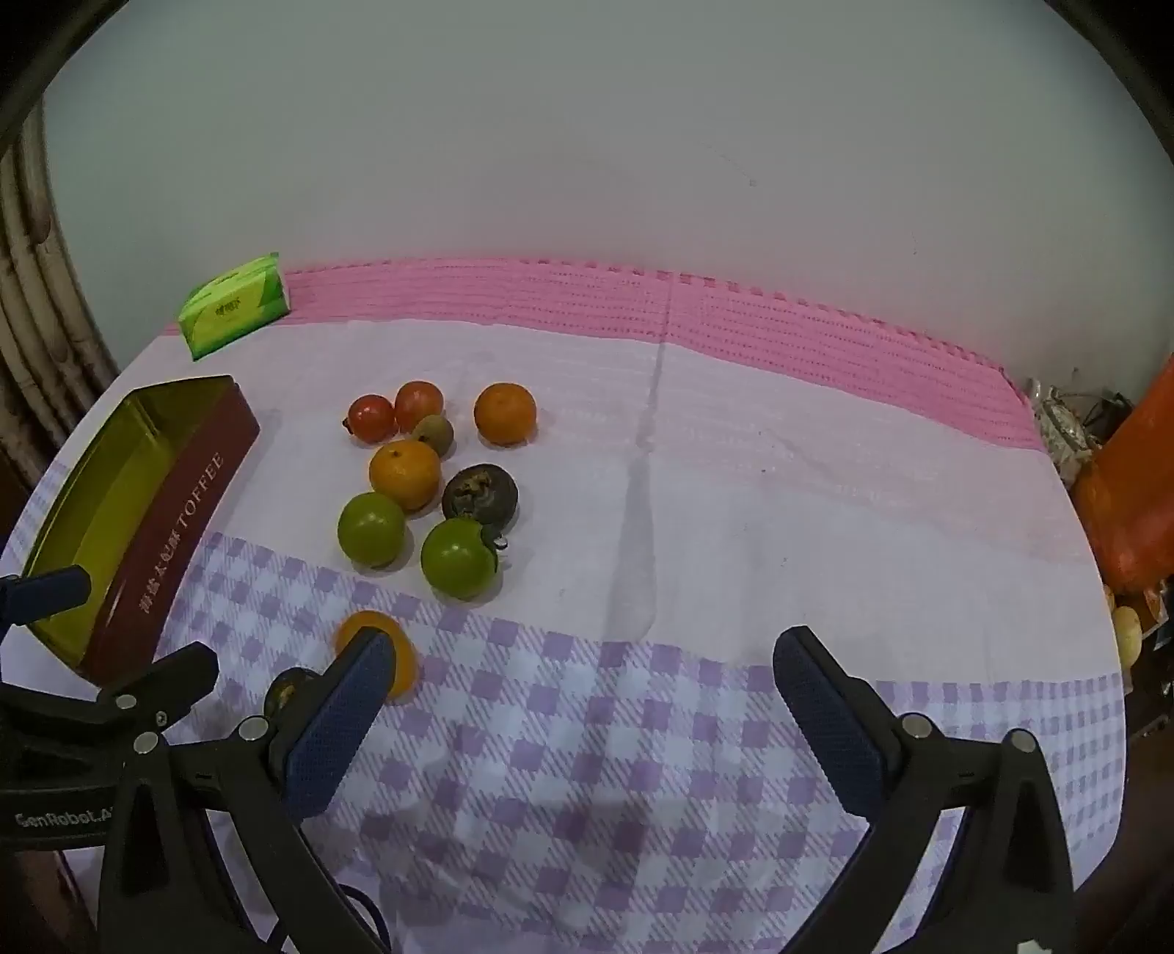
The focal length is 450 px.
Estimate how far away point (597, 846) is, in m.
0.140
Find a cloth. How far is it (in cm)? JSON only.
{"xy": [596, 770], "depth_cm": 16.0}
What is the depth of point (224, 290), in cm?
35.6
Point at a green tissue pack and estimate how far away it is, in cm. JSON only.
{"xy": [242, 299], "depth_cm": 35.9}
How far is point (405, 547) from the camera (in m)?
0.227
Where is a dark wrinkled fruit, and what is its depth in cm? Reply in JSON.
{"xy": [483, 492], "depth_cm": 22.7}
